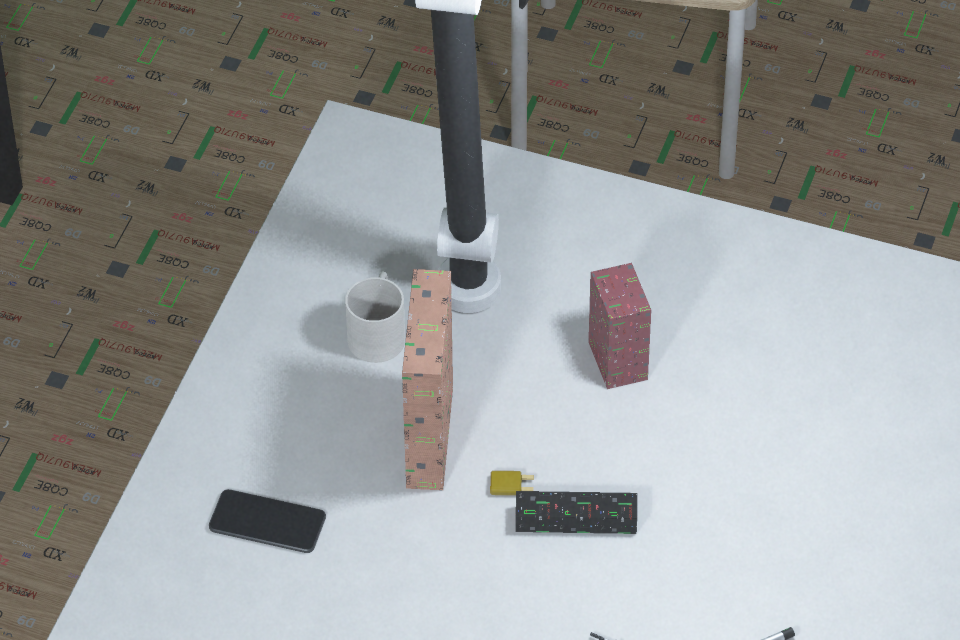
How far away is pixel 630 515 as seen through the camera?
503.6 cm

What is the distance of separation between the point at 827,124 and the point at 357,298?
1.511 metres

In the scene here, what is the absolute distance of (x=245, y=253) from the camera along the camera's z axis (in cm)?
629.9

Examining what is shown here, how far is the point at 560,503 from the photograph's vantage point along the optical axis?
16.568 ft

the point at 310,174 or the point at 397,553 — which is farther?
the point at 310,174

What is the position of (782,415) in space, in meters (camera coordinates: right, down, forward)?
(0.444, 0.140, 5.197)

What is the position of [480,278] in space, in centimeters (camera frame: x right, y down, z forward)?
(0.1, -6.2, 530.0)

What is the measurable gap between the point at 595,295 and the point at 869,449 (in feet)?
1.502

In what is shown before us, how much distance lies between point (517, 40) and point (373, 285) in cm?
107.6

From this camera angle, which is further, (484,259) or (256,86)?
(256,86)

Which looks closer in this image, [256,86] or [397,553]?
[397,553]

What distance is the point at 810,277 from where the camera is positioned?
17.608 feet

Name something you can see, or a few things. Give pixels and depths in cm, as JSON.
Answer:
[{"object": "phone", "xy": [267, 521], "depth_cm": 506.9}, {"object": "plug", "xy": [508, 482], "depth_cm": 510.1}]

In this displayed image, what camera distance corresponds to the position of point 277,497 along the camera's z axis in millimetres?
5107

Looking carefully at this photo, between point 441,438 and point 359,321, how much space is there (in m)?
0.275

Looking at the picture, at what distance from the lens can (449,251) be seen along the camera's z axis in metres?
5.236

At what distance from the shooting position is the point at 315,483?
512.2 cm

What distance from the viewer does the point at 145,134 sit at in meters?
6.484
